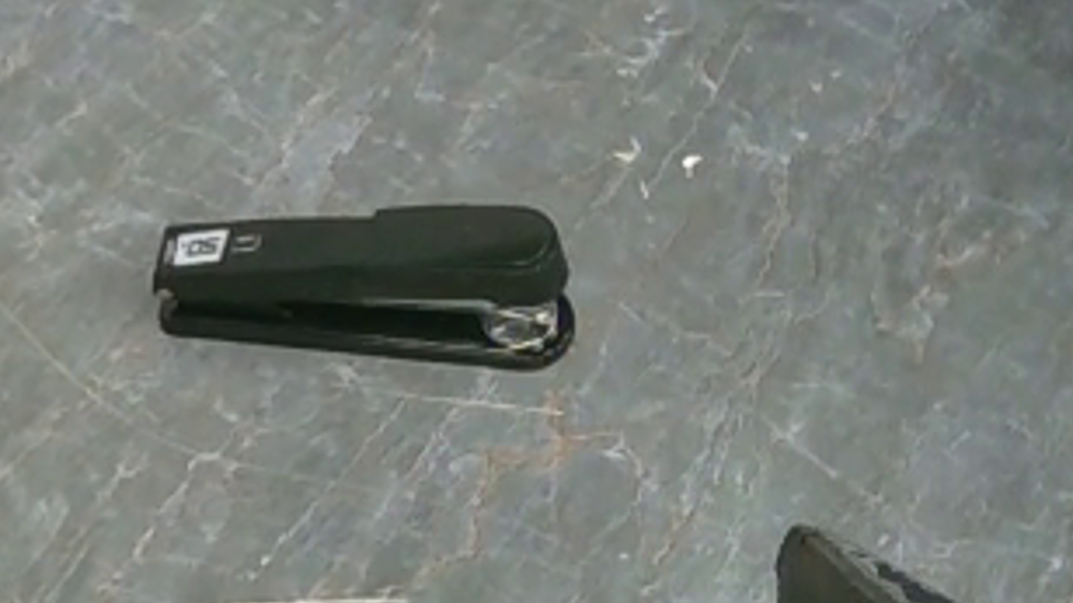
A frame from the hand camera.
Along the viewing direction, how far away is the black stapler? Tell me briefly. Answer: From the lens, the black stapler is about 46.4 centimeters away.
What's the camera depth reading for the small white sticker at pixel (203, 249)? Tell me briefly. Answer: The range from the camera to the small white sticker at pixel (203, 249) is 48.5 centimeters.
